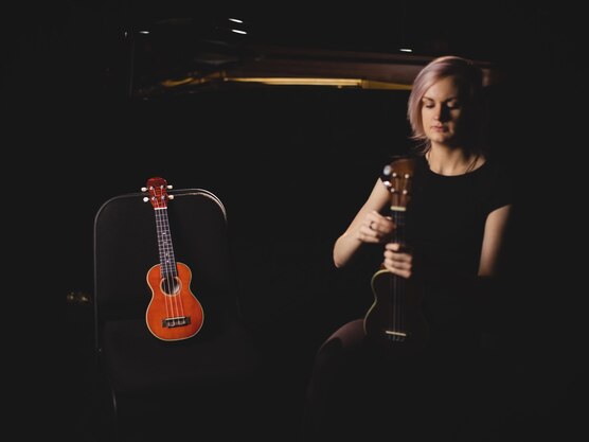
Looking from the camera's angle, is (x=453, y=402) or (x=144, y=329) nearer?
(x=453, y=402)

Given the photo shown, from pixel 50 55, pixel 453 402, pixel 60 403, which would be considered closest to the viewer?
pixel 453 402

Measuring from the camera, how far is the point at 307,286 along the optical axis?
2.72m

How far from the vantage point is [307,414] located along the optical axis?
1846mm

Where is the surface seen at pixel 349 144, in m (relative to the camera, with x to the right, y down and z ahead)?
(0.25, -0.35, 3.09)

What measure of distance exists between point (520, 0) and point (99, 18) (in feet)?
7.66

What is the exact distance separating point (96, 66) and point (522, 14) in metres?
2.34

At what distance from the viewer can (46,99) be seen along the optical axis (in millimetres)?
2127

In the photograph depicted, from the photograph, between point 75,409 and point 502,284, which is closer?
point 502,284

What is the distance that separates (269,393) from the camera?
2.63 metres

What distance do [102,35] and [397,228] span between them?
120 cm

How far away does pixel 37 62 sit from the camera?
2090 mm

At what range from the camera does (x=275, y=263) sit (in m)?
2.66

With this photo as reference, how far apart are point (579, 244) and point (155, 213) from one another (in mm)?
2050

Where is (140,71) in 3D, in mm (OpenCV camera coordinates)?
(-607, -588, 2684)

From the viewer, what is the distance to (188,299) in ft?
7.03

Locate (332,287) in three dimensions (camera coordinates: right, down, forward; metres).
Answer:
(0.15, 0.27, 2.78)

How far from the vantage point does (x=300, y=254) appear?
2697 millimetres

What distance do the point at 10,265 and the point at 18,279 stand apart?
57mm

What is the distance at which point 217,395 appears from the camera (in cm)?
206

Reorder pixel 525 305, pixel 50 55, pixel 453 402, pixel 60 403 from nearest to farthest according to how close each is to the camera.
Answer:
pixel 453 402
pixel 50 55
pixel 60 403
pixel 525 305

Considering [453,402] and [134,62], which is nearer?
[453,402]

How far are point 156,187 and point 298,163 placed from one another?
847mm
